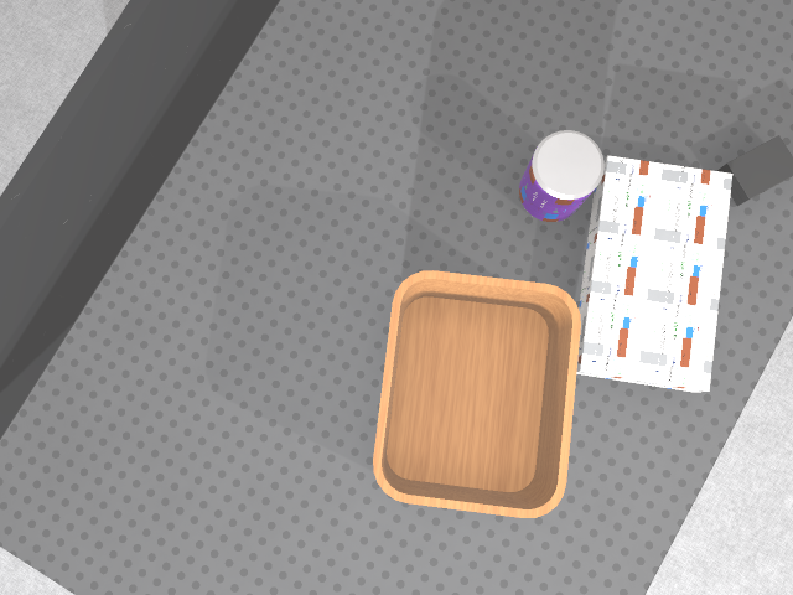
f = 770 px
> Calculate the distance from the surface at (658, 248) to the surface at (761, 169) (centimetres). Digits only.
15.7
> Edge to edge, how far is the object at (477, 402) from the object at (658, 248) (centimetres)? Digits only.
2.2
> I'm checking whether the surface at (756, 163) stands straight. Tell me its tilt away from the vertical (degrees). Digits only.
90
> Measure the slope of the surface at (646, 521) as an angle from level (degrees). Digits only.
0
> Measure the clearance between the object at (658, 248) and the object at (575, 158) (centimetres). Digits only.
1.3
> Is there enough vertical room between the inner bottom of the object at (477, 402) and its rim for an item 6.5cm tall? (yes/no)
Yes.
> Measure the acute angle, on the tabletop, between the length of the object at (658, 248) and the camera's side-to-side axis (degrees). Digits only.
81
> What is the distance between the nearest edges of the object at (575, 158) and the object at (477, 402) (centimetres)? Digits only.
9.6
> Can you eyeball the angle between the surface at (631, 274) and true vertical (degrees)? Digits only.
90
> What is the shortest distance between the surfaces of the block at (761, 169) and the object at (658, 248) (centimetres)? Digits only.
1.0
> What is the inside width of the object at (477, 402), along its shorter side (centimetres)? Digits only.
16.6
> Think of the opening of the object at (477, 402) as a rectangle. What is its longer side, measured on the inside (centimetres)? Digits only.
20.6
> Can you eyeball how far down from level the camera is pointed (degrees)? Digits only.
82
